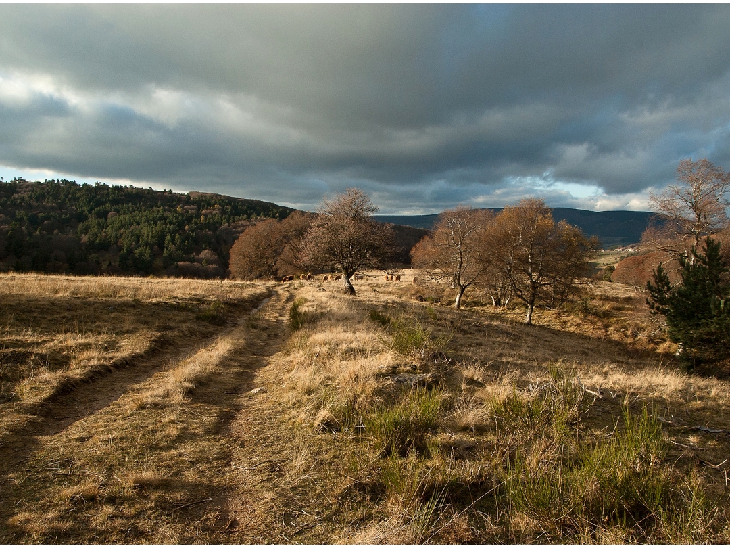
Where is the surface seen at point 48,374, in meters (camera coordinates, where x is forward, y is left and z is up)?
(7.33, 6.59, -2.10)

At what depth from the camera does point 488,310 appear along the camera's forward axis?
4023cm

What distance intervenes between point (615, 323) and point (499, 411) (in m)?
36.0

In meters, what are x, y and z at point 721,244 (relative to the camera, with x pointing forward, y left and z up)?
(17.56, -18.10, 1.47)

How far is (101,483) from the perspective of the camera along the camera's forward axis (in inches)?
152

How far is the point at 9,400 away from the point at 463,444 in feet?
25.2

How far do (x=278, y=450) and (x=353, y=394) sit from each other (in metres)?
1.70

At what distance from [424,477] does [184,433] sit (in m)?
3.68

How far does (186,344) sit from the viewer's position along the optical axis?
12.1 m

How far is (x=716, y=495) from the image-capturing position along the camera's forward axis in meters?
3.76

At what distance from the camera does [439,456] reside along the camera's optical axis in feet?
14.2

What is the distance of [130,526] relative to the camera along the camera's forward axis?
10.8 ft

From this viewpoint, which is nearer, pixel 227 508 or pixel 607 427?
pixel 227 508

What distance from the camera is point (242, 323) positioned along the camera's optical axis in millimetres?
16571

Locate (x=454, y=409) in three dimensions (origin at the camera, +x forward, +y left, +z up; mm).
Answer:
(6029, -1551, -2352)

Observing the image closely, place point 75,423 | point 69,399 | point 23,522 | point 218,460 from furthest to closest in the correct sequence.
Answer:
1. point 69,399
2. point 75,423
3. point 218,460
4. point 23,522

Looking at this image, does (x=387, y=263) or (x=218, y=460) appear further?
(x=387, y=263)

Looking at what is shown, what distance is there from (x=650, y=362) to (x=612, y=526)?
84.9ft

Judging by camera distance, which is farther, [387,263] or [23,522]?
[387,263]

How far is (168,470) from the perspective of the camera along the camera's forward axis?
4.25 metres

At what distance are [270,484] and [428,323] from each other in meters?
13.6

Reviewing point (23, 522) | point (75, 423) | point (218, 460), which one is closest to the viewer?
point (23, 522)

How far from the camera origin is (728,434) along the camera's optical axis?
5.51m
